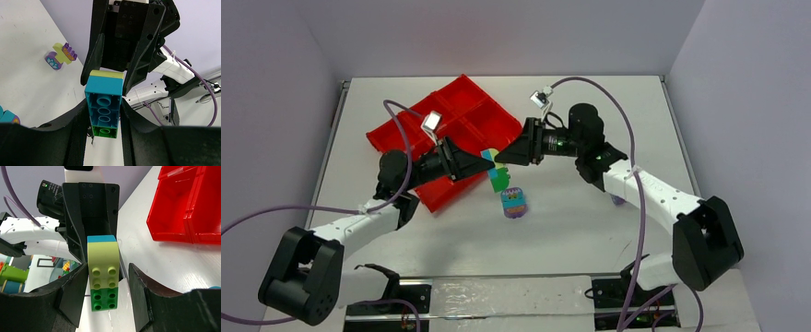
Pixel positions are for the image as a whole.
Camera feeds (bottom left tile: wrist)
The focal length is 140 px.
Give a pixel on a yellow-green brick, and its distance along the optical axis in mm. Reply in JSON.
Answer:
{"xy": [102, 266], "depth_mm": 138}

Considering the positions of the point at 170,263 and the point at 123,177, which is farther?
the point at 123,177

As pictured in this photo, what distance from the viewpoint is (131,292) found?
0.391ft

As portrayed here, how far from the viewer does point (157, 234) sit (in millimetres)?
387

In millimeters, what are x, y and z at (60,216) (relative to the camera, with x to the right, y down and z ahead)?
(-109, -66, 279)

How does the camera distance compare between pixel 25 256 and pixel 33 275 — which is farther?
pixel 33 275

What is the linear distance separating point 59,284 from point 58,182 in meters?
0.626

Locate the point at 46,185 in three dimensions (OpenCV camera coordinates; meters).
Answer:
(-0.125, -0.117, 0.253)

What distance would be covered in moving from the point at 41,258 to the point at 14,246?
219.9 cm

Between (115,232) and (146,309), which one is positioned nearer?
(146,309)

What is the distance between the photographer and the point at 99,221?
0.703 feet

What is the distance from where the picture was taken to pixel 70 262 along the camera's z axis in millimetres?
879

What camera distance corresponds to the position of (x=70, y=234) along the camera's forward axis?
0.207 metres

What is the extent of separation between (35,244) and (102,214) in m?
0.333

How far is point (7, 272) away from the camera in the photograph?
216.5 centimetres

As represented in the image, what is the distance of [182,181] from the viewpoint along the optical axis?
0.361 m

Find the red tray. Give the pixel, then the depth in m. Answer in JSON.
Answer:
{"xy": [186, 211], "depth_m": 0.291}

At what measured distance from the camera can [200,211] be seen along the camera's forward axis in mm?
291

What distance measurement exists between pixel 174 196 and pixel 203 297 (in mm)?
452
